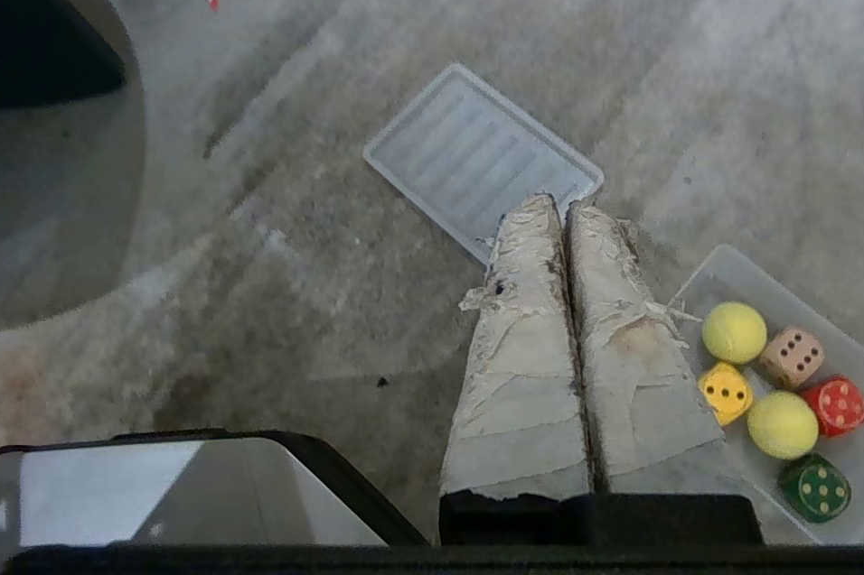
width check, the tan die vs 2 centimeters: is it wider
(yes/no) Yes
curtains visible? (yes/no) No
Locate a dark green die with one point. (814, 487)
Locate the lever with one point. Not in this picture
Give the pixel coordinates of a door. Not in frame
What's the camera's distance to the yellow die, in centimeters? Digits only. 58.4
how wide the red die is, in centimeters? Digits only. 5.1
